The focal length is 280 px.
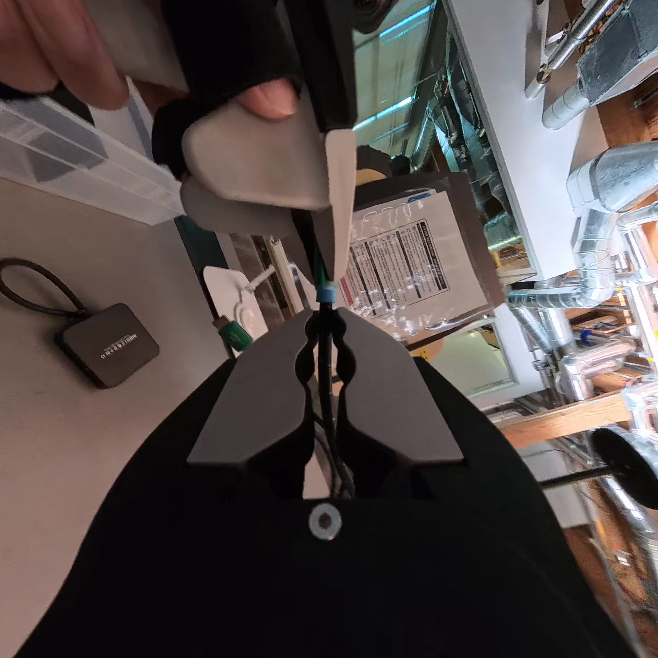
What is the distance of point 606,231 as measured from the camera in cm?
213.5

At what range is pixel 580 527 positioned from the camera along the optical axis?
4.981 m

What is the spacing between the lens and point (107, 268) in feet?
0.952

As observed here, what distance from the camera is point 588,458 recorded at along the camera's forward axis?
2.967m

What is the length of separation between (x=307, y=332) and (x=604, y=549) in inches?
251.07

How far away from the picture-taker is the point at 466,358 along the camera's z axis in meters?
4.311

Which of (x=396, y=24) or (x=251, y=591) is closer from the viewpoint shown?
(x=251, y=591)

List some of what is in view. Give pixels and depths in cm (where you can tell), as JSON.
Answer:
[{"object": "blue ring", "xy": [326, 293]}, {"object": "printed sheet", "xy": [402, 270], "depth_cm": 46.2}]

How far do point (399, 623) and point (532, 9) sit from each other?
377.1cm

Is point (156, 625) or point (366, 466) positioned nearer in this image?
point (156, 625)

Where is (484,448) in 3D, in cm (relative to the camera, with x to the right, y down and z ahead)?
(3.7, 2.9, 6.7)

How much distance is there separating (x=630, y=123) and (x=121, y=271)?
3673 millimetres

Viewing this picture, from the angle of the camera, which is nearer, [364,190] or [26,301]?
[26,301]

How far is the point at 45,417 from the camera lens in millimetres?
200

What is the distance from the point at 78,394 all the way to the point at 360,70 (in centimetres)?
505.6

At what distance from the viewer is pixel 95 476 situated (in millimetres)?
216

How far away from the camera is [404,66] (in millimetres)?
3994

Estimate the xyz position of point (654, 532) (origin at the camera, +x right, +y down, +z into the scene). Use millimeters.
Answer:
(3344, 2087, 2837)
